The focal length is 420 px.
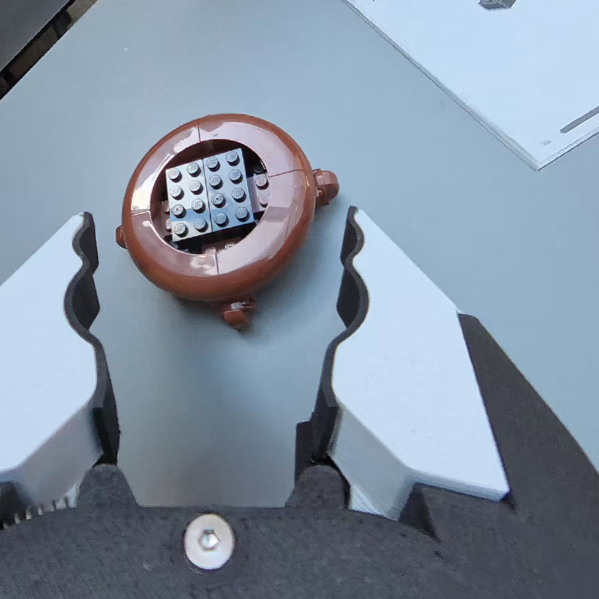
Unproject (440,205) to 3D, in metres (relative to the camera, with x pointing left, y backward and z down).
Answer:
(-0.051, -0.170, -0.038)

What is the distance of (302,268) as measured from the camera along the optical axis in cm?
17.1

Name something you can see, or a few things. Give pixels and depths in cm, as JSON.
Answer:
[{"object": "grey table", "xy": [481, 262], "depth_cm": 16.4}, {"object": "round brown lego shell", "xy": [217, 238], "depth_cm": 15.3}]

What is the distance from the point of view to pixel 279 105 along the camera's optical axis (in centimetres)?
18.8

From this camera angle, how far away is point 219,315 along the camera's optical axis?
0.562ft

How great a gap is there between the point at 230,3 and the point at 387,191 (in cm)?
13.9

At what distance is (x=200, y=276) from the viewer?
0.14 meters

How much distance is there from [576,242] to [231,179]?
0.393 feet

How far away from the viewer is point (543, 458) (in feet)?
0.24

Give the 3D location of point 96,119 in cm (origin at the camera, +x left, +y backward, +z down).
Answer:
(11.0, -20.0, -9.9)

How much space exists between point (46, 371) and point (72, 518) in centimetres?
3.0

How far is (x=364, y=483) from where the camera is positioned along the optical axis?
76mm

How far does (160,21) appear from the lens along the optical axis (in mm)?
209

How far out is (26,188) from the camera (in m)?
0.20
